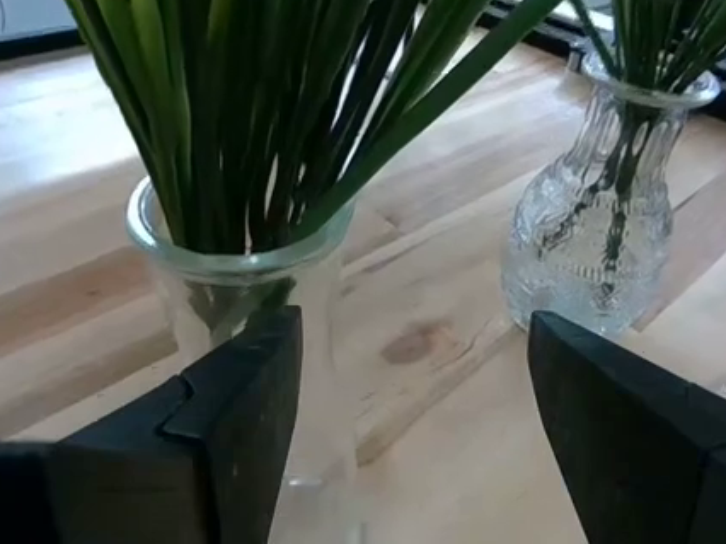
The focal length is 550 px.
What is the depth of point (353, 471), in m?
0.220
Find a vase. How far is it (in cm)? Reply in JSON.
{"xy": [592, 229], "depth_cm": 24.3}
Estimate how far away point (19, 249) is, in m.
0.307
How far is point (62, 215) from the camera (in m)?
0.334
